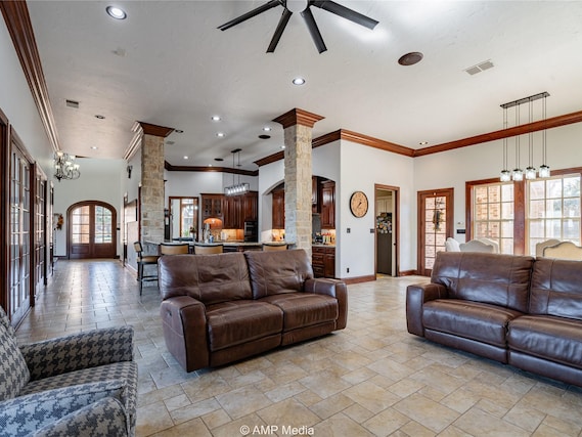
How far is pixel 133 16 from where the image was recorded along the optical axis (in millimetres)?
2980

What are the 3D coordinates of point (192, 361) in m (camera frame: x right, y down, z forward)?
(-0.81, 1.18, 2.53)

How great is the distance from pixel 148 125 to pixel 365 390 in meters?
5.89

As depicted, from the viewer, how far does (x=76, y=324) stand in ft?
12.5

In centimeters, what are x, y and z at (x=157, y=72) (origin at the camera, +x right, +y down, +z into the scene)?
(-178, -194, 404)

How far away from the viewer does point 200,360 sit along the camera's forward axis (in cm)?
256

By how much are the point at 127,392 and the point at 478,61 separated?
15.9ft

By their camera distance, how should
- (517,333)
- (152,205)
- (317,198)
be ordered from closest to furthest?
(517,333), (152,205), (317,198)

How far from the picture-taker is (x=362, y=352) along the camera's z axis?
3.14 meters

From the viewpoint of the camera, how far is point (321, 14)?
3043mm

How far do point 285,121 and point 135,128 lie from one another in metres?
3.12

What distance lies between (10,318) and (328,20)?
15.3 feet

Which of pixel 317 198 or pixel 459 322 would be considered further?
pixel 317 198

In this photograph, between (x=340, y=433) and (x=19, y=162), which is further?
(x=19, y=162)

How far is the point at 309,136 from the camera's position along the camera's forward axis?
5841mm

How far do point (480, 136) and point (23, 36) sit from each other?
25.9 ft

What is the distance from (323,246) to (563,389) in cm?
474

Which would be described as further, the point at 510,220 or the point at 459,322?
the point at 510,220

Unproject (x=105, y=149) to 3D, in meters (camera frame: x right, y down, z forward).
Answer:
(-5.00, -1.85, 8.18)

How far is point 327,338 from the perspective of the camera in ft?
11.5

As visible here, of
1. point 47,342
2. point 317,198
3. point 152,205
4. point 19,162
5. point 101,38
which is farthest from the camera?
point 317,198

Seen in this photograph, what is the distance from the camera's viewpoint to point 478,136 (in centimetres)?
697

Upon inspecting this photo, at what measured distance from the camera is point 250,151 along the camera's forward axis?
8456mm
